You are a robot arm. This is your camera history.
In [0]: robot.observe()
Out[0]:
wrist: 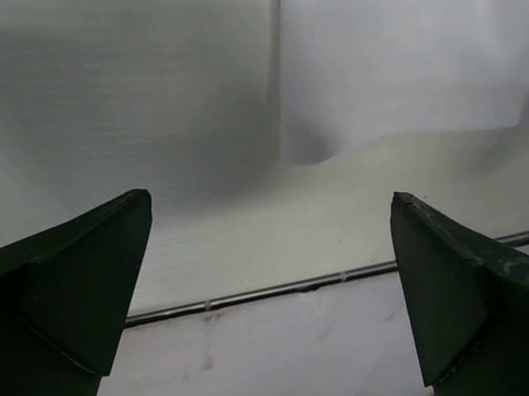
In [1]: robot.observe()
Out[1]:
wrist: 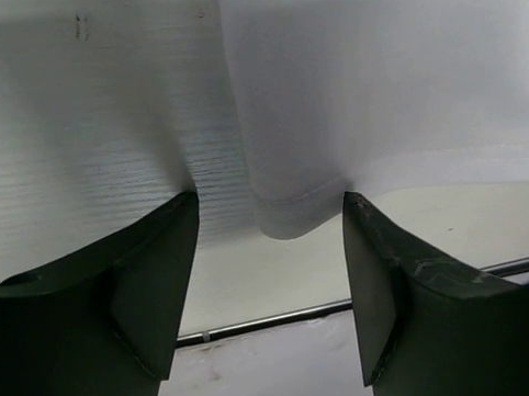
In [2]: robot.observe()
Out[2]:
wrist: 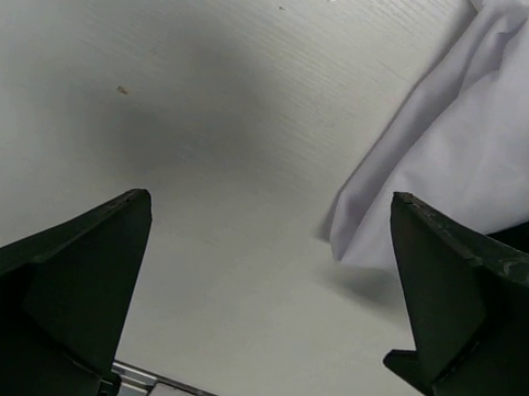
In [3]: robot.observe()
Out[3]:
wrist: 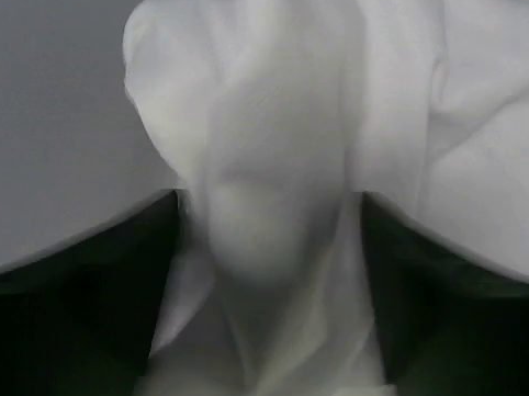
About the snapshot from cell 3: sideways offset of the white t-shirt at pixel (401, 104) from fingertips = right 5 centimetres
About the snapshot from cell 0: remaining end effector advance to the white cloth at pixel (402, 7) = 7 centimetres
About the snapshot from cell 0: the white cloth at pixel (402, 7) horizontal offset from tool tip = right 5 centimetres
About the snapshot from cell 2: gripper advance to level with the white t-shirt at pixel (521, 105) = 11 centimetres
